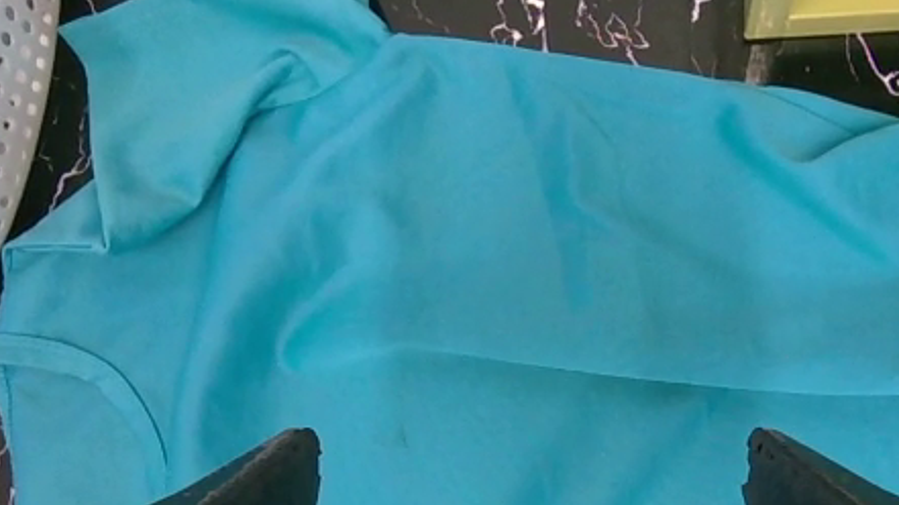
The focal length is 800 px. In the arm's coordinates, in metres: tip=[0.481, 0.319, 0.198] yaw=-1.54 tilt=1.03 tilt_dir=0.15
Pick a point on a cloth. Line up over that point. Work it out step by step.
Cloth: at (531, 277)
Spot straight below the gripper: (617, 458)
Gap right in the picture ≈ -0.034 m
Gap up in the picture ≈ 0.074 m
Picture right, in the arm's axes = (cos(yaw), sin(yaw)) = (cos(-1.54), sin(-1.54)) = (0.031, -1.000)
Picture up, in the arm's axes = (-sin(yaw), cos(yaw)) = (1.000, 0.031)
Move = gap right * picture right + gap up * picture up = -0.034 * (0.031, -1.000) + 0.074 * (1.000, 0.031) = (0.073, 0.036) m
Goal = tip + move = (0.481, 0.319) + (0.073, 0.036) = (0.554, 0.355) m
Distance to move = sqrt(0.073^2 + 0.036^2) = 0.081 m
Lined up before moving (within 0.02 m)? 0.081 >= 0.02, so no
